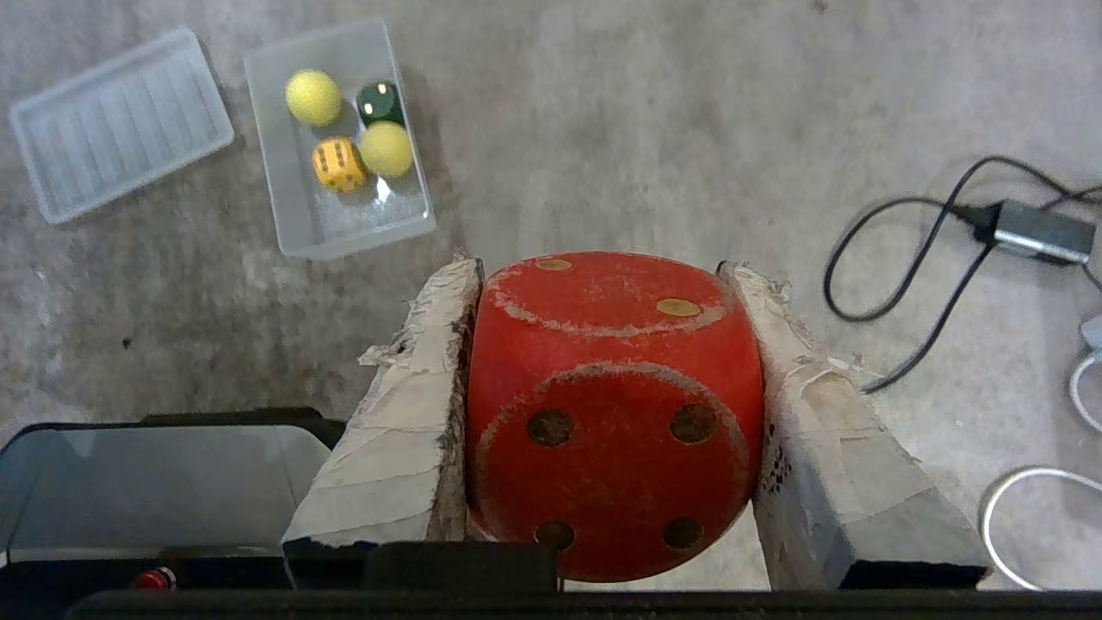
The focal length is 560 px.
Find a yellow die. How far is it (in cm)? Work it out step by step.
Position in the image: (338, 169)
Edges: (326, 139), (349, 190)
Size in the image = sqrt((349 - 326)**2 + (190 - 139)**2) = 56 px
Real size ~ 6.5 cm
Depth = focal length * real size / size in the image = 560 * 6.5 / 56 = 65.0 cm
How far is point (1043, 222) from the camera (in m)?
0.639
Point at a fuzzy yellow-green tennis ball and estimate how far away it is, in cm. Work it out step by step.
Position in the image: (312, 87)
Edges: (286, 98), (342, 98)
Size in the image = 342 - 286 = 56 px
Real size ~ 6.7 cm
Depth = focal length * real size / size in the image = 560 * 6.7 / 56 = 67.0 cm
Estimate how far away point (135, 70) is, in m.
0.760
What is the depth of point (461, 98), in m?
0.730
